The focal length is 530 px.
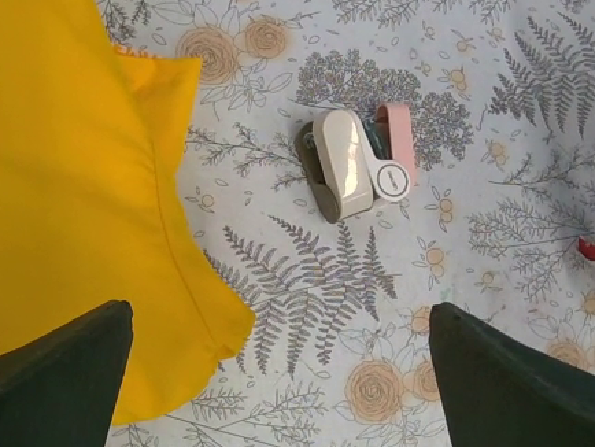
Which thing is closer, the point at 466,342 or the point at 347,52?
the point at 466,342

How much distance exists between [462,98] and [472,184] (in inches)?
2.49

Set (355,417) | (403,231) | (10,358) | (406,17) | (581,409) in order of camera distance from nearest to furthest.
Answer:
1. (581,409)
2. (10,358)
3. (355,417)
4. (403,231)
5. (406,17)

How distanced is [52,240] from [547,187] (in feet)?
1.103

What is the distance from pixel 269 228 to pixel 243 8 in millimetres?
145

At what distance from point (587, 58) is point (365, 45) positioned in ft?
0.619

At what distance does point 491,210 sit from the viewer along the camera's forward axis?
0.379 meters

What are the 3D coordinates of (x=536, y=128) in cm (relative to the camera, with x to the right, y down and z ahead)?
(17.8, -7.1, 40.0)

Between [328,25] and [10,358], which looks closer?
[10,358]

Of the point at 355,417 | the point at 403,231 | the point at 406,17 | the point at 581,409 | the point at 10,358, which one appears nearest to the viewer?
the point at 581,409

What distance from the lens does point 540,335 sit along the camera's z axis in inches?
14.76

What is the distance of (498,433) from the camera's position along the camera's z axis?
0.330 feet

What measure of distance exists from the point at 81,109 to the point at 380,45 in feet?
0.706

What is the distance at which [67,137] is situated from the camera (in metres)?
0.241

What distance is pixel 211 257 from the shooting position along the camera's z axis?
0.321 metres

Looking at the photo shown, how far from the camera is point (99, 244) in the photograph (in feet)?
0.765

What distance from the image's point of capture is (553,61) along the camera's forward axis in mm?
414

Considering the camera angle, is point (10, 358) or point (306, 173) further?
point (306, 173)

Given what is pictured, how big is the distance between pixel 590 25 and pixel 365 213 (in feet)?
0.830

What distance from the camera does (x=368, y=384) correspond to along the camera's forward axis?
0.335m

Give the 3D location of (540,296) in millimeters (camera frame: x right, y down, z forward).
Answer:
(174, 53, 379)

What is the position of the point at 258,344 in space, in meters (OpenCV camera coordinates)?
(-0.024, 0.074, 0.321)

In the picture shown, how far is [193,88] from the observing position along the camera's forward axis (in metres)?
0.311
